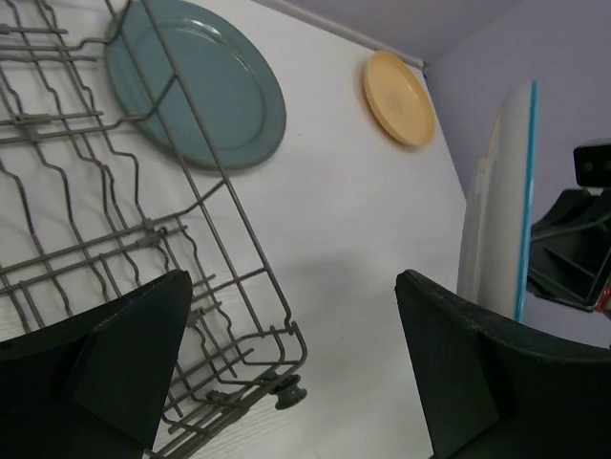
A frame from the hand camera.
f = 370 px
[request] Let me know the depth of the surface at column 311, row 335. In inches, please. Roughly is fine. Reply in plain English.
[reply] The distance from the camera to the surface at column 311, row 335 is 17 in.
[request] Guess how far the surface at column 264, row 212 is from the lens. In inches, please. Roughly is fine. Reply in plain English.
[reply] The surface at column 264, row 212 sits 18 in from the camera.
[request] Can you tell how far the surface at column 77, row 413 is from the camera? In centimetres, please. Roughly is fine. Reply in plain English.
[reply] Seen from the camera, the surface at column 77, row 413 lies at a depth of 8 cm.
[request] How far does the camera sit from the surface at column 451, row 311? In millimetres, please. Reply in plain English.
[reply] Relative to the camera, the surface at column 451, row 311 sits at a depth of 97 mm.
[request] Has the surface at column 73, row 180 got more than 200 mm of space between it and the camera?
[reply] yes
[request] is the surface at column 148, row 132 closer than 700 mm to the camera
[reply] yes
